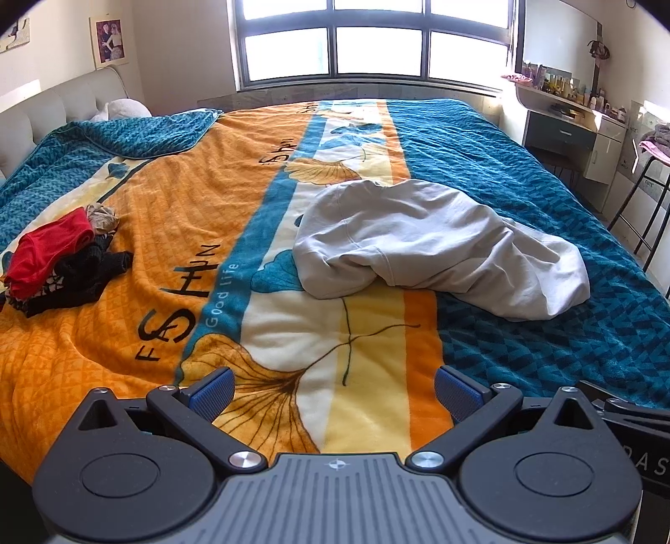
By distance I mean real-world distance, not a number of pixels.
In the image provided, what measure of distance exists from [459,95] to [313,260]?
6.431ft

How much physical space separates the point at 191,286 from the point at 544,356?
0.475m

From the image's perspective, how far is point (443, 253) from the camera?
14.21 inches

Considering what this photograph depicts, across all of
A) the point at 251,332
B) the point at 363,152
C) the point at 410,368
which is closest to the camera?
the point at 410,368

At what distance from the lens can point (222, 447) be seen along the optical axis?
0.208 ft

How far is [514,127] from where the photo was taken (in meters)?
1.513

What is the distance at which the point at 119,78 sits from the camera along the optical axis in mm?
1182

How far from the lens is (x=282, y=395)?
296mm

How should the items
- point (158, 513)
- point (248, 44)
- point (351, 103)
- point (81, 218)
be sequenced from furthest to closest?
point (248, 44)
point (351, 103)
point (81, 218)
point (158, 513)

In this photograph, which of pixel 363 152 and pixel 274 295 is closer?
pixel 274 295

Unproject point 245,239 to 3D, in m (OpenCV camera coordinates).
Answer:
(-0.153, -0.089, 0.488)

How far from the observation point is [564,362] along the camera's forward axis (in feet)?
0.932

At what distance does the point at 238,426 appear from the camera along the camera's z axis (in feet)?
0.844

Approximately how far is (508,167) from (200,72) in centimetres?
209.5

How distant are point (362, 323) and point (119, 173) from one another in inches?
43.27

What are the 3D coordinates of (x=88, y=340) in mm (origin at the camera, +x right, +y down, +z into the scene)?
(-355, 65, 333)

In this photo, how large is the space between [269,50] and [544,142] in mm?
1915

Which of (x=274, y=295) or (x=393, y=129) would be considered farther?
(x=393, y=129)

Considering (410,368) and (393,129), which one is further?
(393,129)

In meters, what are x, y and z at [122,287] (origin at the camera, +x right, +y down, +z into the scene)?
(-0.350, -0.010, 0.415)

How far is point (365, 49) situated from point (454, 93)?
0.663 metres

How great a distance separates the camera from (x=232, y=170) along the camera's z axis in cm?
75.4

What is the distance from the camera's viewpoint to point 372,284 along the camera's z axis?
0.392 m
